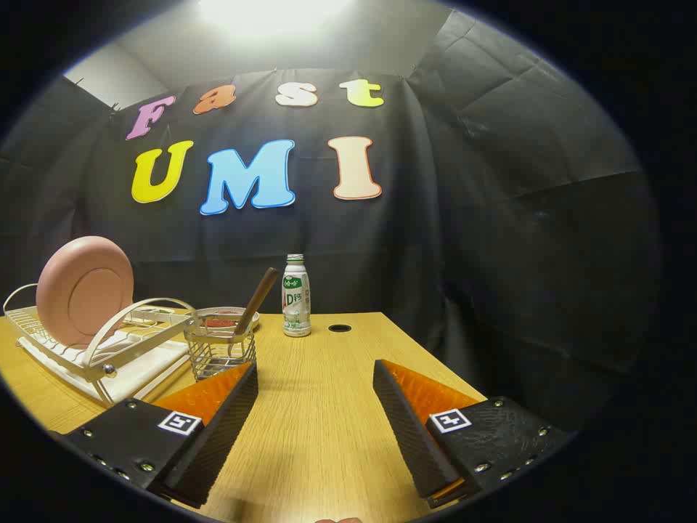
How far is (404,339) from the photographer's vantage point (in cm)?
48.8

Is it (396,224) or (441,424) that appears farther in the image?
(396,224)

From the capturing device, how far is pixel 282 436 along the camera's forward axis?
169mm

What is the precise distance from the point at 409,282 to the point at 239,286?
571 millimetres

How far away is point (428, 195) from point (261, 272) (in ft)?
2.198

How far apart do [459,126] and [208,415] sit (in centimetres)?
97.0

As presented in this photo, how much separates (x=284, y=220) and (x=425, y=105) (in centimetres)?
87.2

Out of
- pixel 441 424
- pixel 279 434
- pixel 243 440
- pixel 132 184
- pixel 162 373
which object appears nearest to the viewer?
pixel 441 424

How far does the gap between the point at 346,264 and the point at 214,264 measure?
1.443 feet

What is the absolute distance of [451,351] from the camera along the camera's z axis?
693mm

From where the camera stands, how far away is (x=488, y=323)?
1.928 ft

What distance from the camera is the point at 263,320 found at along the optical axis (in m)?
0.622

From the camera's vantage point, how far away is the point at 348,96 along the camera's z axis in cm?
84.5

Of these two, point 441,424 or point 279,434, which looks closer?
point 441,424

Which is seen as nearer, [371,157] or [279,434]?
[279,434]

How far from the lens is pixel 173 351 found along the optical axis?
0.909ft

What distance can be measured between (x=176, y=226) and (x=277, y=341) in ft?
2.025

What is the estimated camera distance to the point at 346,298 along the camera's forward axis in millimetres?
758

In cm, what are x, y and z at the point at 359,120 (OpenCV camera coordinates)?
(6.9, -67.9, 83.4)

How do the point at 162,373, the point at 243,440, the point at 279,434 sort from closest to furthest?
1. the point at 243,440
2. the point at 279,434
3. the point at 162,373

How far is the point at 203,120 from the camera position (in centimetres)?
72.4

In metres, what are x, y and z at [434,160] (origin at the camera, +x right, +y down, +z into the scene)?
(0.355, -0.459, 0.833)

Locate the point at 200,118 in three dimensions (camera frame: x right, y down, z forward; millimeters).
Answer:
(-626, -760, 722)
